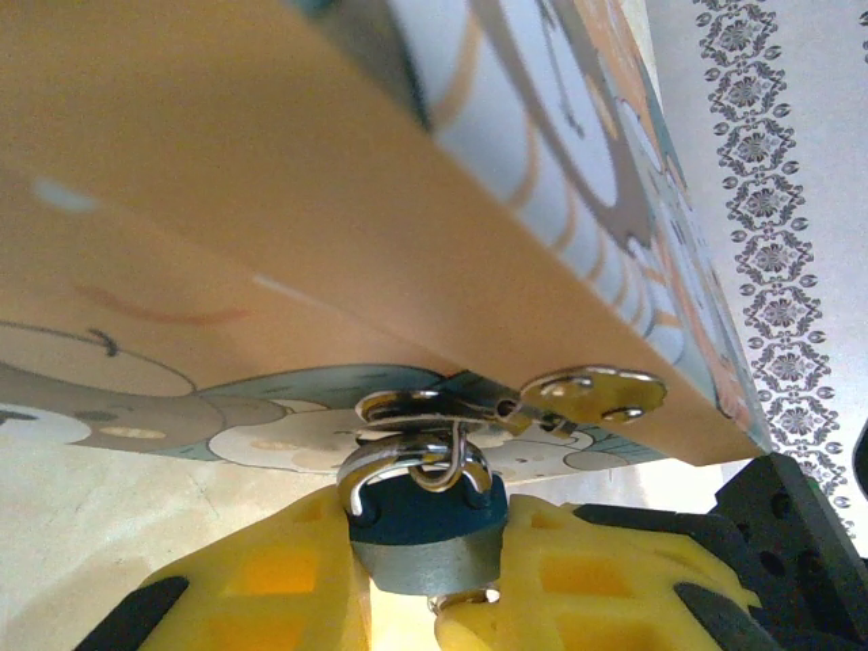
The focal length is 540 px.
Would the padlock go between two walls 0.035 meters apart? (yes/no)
Yes
